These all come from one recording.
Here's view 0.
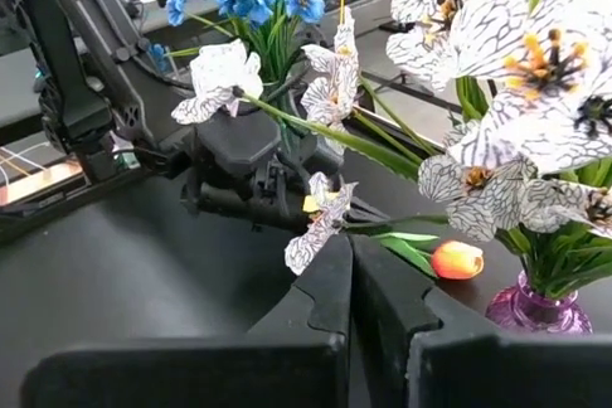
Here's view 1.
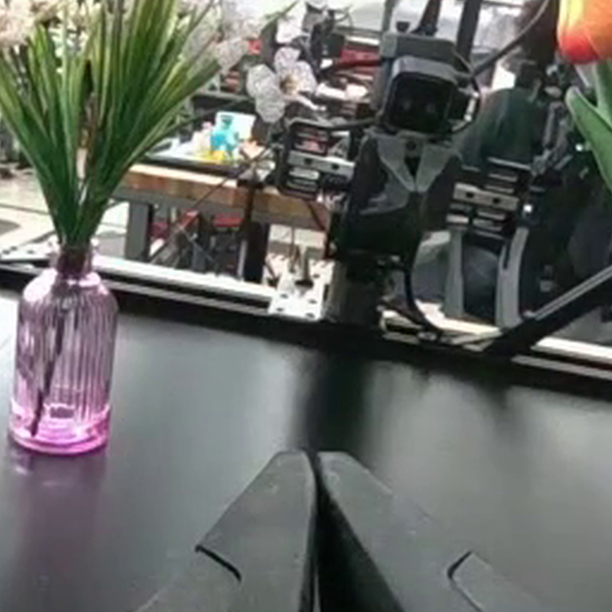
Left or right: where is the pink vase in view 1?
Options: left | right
left
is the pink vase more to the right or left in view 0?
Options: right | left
right
